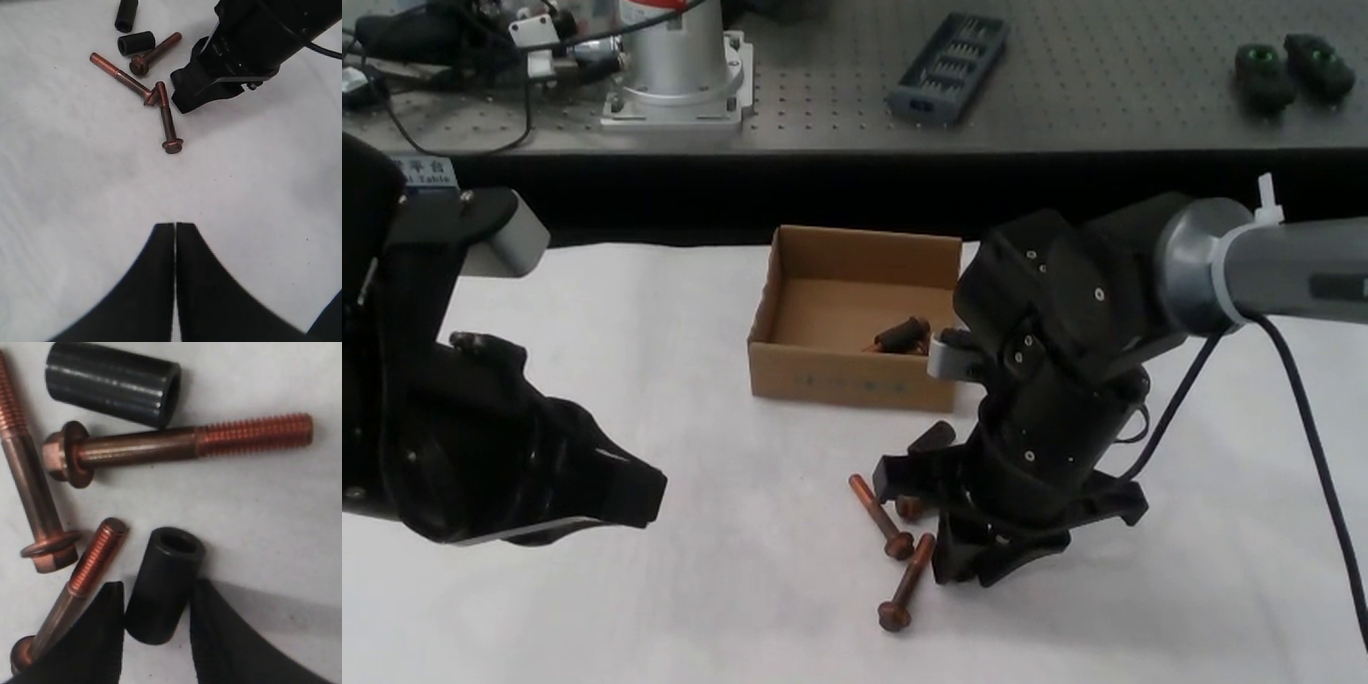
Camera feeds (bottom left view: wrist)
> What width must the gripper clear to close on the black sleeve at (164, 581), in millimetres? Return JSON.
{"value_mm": 18}
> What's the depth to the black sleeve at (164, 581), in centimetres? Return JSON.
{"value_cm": 10.2}
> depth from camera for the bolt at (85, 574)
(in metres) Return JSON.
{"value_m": 0.115}
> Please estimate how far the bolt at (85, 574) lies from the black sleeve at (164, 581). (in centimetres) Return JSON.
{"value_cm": 2.8}
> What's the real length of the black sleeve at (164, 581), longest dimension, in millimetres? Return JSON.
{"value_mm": 36}
